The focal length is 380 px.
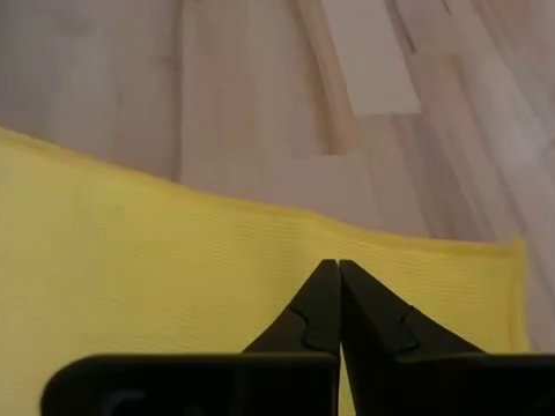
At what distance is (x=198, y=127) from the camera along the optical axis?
196mm

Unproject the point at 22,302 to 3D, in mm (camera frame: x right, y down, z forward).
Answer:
(-97, 36, 150)

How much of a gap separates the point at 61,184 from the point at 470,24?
0.888 feet

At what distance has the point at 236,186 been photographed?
0.179 meters

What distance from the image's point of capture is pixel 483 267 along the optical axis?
0.164 m

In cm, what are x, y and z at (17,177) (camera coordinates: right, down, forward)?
(-11.6, -1.4, 17.7)

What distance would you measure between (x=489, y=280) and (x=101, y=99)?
21.1 centimetres

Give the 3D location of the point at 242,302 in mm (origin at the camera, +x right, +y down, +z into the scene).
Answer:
(-14, 38, 153)

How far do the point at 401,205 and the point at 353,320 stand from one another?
110mm

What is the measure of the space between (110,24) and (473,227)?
23.4 centimetres

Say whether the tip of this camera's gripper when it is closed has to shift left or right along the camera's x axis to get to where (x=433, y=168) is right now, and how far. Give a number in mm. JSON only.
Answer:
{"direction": "right", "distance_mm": 63}

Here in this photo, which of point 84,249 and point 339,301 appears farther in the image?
point 84,249

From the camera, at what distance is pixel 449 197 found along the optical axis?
183mm

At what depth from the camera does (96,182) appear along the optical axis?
177 millimetres

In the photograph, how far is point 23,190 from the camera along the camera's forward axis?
174mm

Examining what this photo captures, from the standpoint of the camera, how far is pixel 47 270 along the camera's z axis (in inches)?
6.16

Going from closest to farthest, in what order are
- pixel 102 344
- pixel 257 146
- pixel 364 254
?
pixel 102 344, pixel 364 254, pixel 257 146

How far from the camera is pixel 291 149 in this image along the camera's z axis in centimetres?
19.2

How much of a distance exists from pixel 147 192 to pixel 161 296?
50 millimetres

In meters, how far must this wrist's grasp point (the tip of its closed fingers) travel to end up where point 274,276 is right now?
0.055

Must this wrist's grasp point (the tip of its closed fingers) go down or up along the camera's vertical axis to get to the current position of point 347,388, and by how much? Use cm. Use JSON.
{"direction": "down", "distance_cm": 4.8}

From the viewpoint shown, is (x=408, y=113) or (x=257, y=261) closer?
(x=257, y=261)

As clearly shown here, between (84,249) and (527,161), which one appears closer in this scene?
(84,249)

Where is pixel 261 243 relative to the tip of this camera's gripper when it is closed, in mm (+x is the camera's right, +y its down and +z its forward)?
(-26, -4, 58)

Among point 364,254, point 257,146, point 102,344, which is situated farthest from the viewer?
point 257,146

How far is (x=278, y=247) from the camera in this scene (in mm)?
165

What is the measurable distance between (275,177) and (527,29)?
0.736 ft
